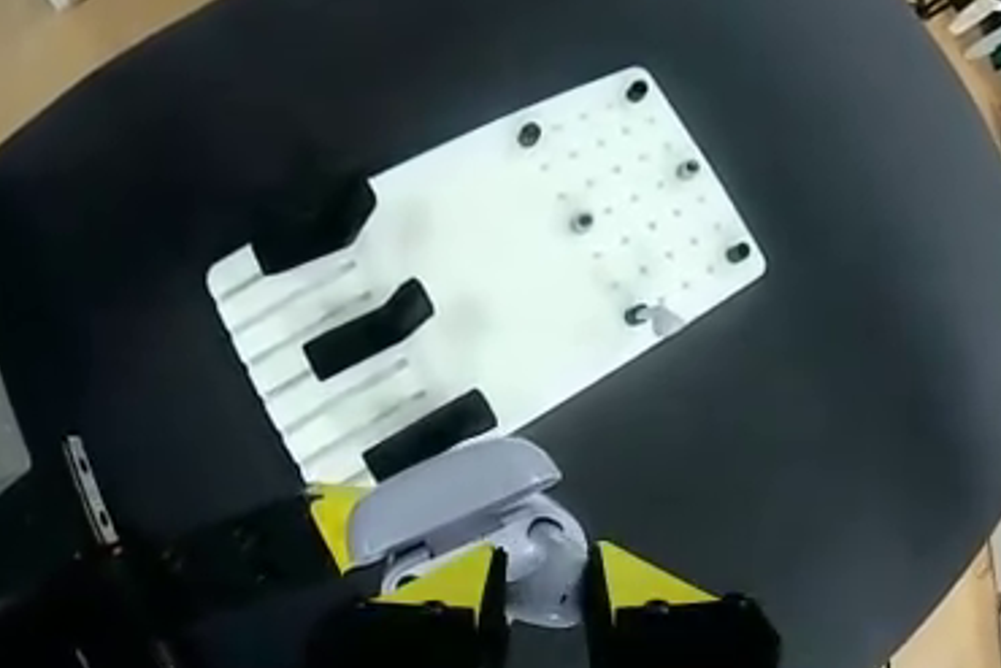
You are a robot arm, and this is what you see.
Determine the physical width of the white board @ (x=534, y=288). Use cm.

15.9 cm

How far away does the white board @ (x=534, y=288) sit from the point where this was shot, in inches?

12.1 in

